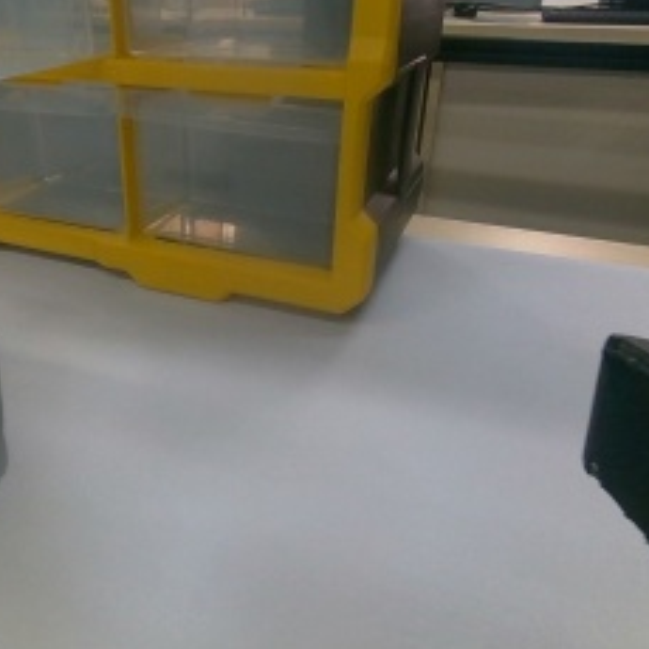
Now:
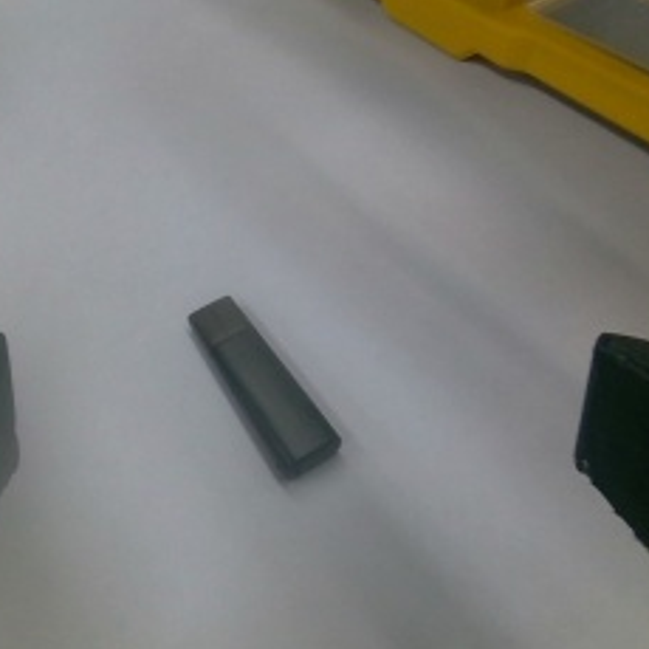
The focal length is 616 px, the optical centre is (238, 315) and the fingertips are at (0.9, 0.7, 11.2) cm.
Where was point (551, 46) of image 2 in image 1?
out of view
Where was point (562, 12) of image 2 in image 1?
[5, 205]
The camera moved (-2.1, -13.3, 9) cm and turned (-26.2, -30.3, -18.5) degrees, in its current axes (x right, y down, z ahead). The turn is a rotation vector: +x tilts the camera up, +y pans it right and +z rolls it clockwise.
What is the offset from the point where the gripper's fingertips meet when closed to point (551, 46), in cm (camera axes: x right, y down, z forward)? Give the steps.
Match in image 1: out of view, so can't triangulate
Depth by eye ≈ 22.9 cm
Right of the camera ≈ 11.8 cm
Down from the camera ≈ -10.1 cm
From the fingertips = (right, down, depth) - fingertips = (11.8, -10.1, 22.9) - (0.9, 0.7, 11.2) = (10.9, -10.8, 11.7) cm
Would closing now pinch that exact spot? no
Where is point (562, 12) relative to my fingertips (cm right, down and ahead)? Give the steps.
Match in image 1: (5, 205)
Lens distortion: small
With the camera's turn undone = (5, 205) rotated by (26.2, 30.3, 18.5) degrees = (438, -157)
Disparity in y = -157 - 12 = -169 px
Pixels from centre = -157 - 315 = -472 px
Depth = (focal length * move down - pixels from centre * move ahead) / disparity = (616 * (-13.3) - (-472) * 9) / (-169) = (-8192.8 - (-4248)) / (-169) = -3944.8 / (-169) = 23.3 cm
Right of the camera ≈ 12.4 cm
Down from the camera ≈ -11.6 cm
From the fingertips = (right, down, depth) - fingertips = (12.4, -11.6, 23.3) - (0.9, 0.7, 11.2) = (11.5, -12.3, 12.1) cm
Would closing now pinch that exact spot? no
